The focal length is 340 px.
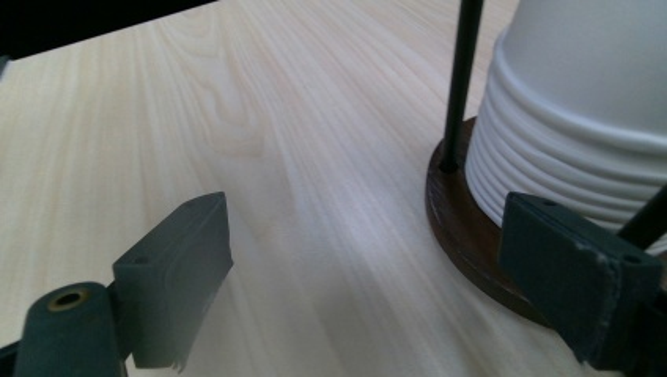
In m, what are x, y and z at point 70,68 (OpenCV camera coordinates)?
(-0.218, -0.099, 0.281)

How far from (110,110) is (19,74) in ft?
0.42

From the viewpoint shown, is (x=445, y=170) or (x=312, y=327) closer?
(x=312, y=327)

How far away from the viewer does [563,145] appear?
0.305ft

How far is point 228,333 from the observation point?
0.13 m

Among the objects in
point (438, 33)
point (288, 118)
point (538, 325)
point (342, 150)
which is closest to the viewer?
point (538, 325)

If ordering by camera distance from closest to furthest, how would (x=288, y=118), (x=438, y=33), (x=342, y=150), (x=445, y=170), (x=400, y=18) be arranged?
(x=445, y=170) < (x=342, y=150) < (x=288, y=118) < (x=438, y=33) < (x=400, y=18)

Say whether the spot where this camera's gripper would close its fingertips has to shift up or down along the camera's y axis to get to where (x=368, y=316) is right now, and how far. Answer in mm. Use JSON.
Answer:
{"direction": "down", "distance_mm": 41}

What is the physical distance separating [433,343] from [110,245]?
0.15m

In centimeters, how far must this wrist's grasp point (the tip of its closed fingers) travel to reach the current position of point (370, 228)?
3.9

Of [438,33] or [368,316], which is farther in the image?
[438,33]

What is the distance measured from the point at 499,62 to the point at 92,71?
30.1 centimetres

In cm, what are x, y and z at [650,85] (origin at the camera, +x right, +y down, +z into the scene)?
(6.9, -2.2, 7.4)

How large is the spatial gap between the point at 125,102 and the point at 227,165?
0.369 ft

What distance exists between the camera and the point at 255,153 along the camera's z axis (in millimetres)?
189

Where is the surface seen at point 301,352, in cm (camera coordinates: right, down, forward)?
(-1.1, 5.8, 12.0)

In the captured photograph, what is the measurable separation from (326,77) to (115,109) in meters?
0.15

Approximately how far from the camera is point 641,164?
0.274 ft

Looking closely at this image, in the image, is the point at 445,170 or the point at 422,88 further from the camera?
the point at 422,88

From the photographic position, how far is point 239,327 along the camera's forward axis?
0.420 ft

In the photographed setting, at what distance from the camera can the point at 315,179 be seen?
0.562 feet

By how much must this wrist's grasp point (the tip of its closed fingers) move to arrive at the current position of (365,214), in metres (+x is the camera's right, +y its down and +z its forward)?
(0.006, 0.005, 0.042)

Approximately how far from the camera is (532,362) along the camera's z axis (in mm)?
109

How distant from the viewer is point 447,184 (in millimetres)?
145

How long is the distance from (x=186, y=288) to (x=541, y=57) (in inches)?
4.14

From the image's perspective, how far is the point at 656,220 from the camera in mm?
76

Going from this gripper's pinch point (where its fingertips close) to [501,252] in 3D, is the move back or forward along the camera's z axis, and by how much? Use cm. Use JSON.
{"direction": "back", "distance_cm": 2.3}
